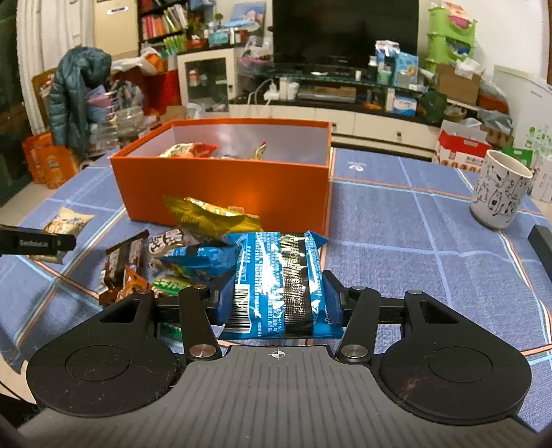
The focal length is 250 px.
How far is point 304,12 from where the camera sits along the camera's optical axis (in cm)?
135.8

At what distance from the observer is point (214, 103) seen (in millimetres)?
1769

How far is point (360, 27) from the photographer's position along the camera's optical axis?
1.32 metres

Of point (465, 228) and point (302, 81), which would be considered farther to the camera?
point (302, 81)

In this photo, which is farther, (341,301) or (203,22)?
(203,22)

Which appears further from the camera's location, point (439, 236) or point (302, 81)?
point (302, 81)

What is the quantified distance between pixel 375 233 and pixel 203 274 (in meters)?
0.22

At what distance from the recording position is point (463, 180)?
0.46m

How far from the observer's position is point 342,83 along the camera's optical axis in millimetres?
1470

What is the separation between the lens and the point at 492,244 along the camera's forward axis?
0.29 m

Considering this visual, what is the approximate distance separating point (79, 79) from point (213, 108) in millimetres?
1025

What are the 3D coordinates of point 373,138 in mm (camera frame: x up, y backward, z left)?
(476, -1458, -563)

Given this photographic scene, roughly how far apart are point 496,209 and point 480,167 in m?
1.27

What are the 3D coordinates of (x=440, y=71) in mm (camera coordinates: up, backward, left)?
(922, -1219, -1017)

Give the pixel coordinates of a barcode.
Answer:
(239,309)

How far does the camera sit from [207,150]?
1.336ft

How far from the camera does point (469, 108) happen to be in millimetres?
1216

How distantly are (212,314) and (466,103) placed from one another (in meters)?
1.83
